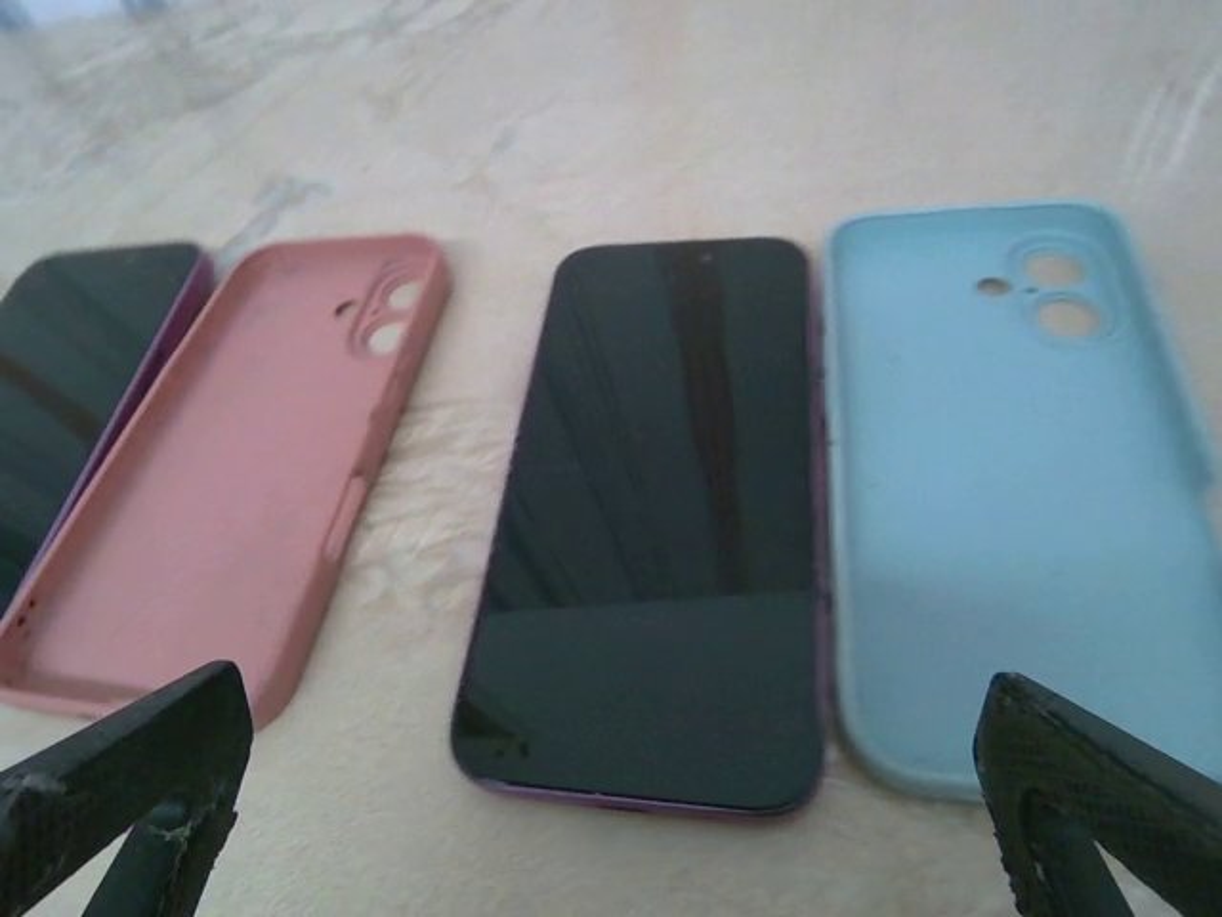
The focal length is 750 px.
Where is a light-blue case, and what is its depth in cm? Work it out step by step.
Position in the image: (1012, 499)
Edges: (832, 508), (1206, 495)
Apparent size = sqrt((1206 - 832)^2 + (508 - 495)^2) = 374 px
Real size ≈ 7.7 cm
Distance from the camera = focal length * real size / apparent size = 750 * 7.7 / 374 = 15.4 cm
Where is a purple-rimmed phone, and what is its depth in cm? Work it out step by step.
Position in the image: (659, 518)
Edges: (497, 527), (816, 527)
Apparent size = 816 - 497 = 319 px
Real size ≈ 7.0 cm
Distance from the camera = focal length * real size / apparent size = 750 * 7.0 / 319 = 16.5 cm
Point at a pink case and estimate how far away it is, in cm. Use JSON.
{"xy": [230, 476], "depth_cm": 20.0}
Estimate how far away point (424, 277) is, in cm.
23.3
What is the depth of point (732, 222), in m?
0.230
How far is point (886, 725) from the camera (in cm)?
14.0
